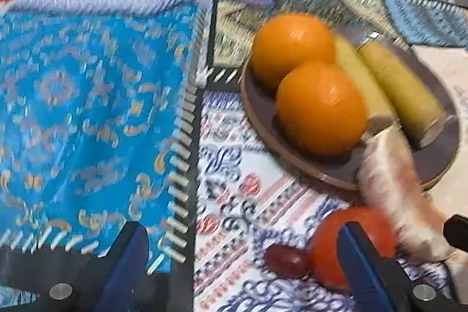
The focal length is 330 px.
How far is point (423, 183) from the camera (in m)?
0.203
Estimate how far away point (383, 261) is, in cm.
8.4
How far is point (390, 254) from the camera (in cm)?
16.0
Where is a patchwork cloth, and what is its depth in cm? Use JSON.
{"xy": [91, 110], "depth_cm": 22.2}
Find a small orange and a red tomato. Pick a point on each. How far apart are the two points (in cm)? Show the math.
Small orange: at (288, 40), depth ~ 22.2 cm
Red tomato: at (374, 222), depth ~ 16.3 cm
Difference in the image plane ~ 12.2 cm
Depth difference = 22.2 - 16.3 = 5.9 cm
Straight-line distance = sqrt(difference in the image plane**2 + depth difference**2) = sqrt(12.2**2 + 5.9**2) = 13.6 cm
